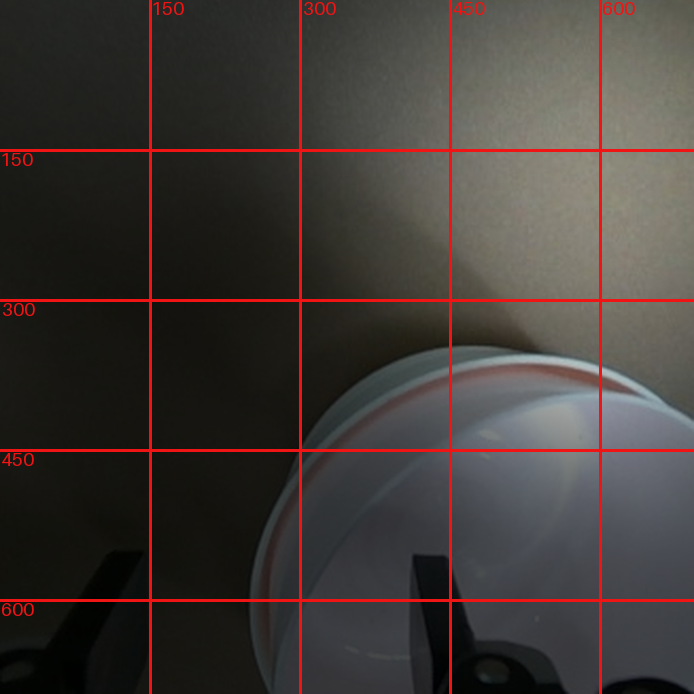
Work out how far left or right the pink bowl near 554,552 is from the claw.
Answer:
2.9 in right
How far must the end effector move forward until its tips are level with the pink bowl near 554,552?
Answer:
2.4 in
